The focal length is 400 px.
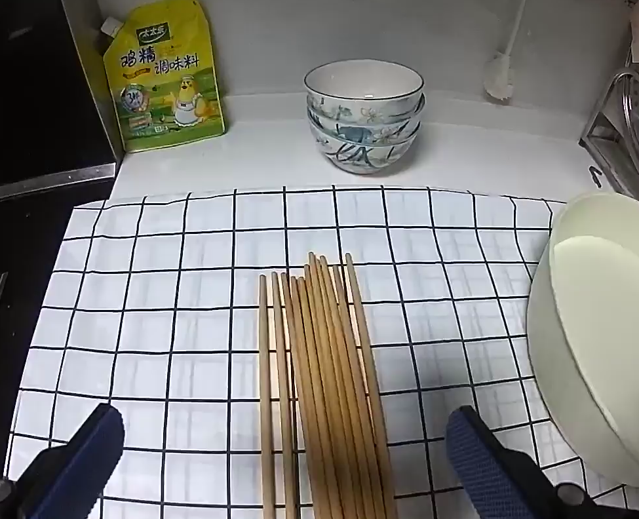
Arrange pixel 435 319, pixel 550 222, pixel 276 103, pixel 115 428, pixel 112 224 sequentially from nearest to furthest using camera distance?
pixel 115 428 < pixel 435 319 < pixel 112 224 < pixel 550 222 < pixel 276 103

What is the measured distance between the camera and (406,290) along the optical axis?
33.5cm

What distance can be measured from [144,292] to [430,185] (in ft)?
1.015

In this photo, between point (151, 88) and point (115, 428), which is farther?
point (151, 88)

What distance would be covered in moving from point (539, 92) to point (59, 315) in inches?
24.82

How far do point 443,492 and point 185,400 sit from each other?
0.648 feet

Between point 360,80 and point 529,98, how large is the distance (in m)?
0.267

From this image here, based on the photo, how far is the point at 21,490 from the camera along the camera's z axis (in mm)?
55

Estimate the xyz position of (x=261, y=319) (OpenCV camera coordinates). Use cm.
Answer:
(-4.5, 4.7, 30.8)

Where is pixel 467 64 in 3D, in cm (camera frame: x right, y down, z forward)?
(19.0, -24.8, 44.1)

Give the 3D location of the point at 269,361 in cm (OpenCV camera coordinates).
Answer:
(-3.7, 7.6, 28.9)

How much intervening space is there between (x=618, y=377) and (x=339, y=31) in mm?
446

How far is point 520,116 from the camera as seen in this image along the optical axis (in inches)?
19.42

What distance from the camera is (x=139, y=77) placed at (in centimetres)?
38.4

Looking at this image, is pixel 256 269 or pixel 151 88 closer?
pixel 256 269

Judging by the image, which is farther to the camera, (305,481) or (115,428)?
(305,481)

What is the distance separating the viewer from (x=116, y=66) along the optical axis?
14.53 inches

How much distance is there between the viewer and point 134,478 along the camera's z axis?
226 millimetres

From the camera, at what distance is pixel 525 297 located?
1.116 ft

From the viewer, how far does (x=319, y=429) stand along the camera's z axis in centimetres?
25.7

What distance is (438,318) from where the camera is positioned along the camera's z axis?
32.1cm

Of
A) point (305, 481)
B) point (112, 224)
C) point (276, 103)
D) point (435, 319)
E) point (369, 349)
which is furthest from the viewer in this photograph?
point (276, 103)

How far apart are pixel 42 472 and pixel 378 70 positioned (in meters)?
0.435
